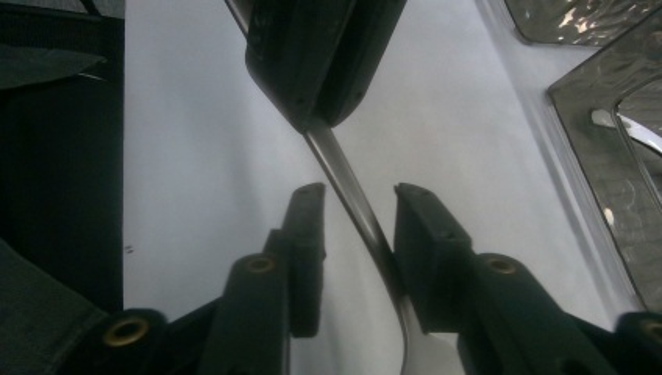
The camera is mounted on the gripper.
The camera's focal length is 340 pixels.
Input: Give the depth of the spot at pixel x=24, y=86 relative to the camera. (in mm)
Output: Around 184 mm
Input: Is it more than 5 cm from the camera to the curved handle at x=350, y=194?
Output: Yes
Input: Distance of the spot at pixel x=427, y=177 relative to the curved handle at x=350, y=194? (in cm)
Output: Around 10.1 cm
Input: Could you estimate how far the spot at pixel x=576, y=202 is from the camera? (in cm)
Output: Around 19.8 cm
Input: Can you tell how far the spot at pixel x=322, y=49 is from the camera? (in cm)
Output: Around 7.3 cm
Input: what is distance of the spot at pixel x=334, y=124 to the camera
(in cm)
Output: Around 10.1 cm
